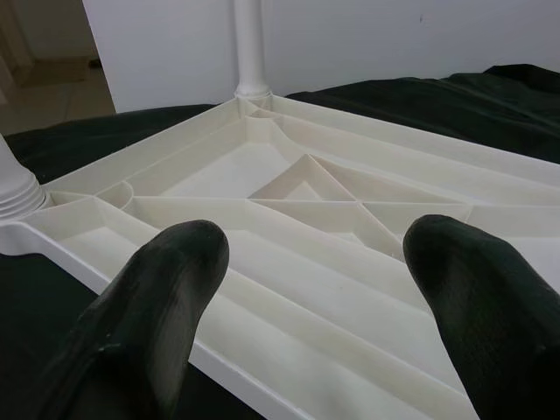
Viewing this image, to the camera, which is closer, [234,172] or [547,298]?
[547,298]

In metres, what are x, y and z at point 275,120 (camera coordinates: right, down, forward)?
(-0.009, -0.109, 0.435)

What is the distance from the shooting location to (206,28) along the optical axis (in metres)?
0.47

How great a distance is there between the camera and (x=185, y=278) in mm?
75

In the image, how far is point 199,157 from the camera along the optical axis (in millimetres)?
373

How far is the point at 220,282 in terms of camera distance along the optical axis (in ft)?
0.31

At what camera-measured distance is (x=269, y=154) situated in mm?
393

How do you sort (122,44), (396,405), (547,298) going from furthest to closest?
(122,44)
(396,405)
(547,298)

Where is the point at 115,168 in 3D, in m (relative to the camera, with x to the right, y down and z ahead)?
(-0.147, -0.036, 0.309)

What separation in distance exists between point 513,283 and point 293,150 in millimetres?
333

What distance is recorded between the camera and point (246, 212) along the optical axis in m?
0.28

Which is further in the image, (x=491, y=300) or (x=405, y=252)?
(x=405, y=252)

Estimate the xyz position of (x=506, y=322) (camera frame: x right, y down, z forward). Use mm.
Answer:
(40, 20, 63)

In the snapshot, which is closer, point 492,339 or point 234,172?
point 492,339

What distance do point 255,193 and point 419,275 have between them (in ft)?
0.70

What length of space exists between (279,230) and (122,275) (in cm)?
20.2

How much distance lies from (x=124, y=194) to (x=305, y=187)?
15.8 cm

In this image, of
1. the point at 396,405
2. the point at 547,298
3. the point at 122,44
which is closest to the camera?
the point at 547,298

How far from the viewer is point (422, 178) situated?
1.103 feet

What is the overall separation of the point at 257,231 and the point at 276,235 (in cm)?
1.6

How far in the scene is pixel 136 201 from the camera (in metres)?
0.29

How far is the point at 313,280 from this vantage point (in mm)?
234

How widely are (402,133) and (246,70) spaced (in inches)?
10.19
